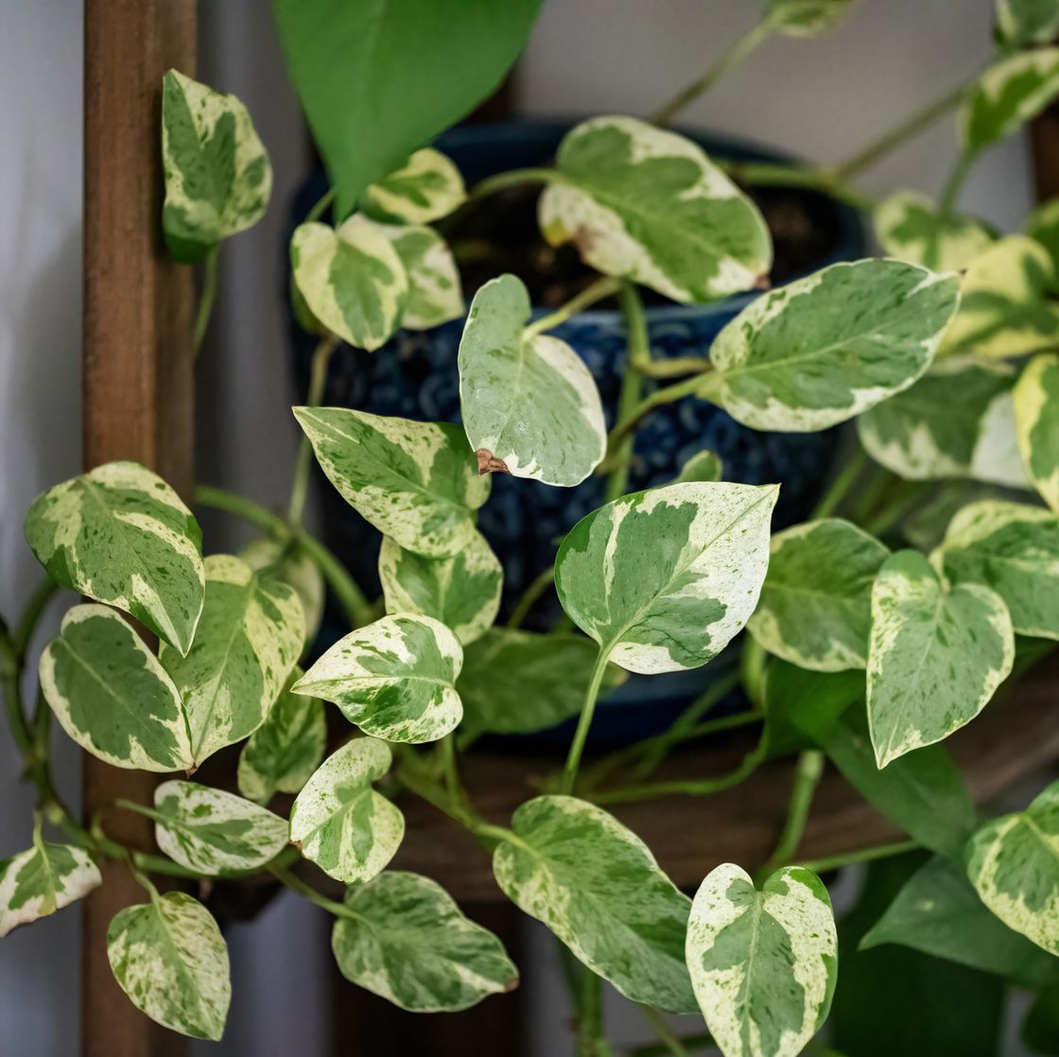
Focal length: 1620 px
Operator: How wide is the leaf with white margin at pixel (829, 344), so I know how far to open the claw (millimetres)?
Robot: 37
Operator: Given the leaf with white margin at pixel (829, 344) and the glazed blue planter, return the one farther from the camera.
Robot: glazed blue planter
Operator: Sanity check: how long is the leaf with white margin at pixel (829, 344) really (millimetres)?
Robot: 71
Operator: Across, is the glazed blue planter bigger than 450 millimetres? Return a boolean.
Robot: False
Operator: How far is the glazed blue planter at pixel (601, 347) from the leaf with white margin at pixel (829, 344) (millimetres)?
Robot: 85
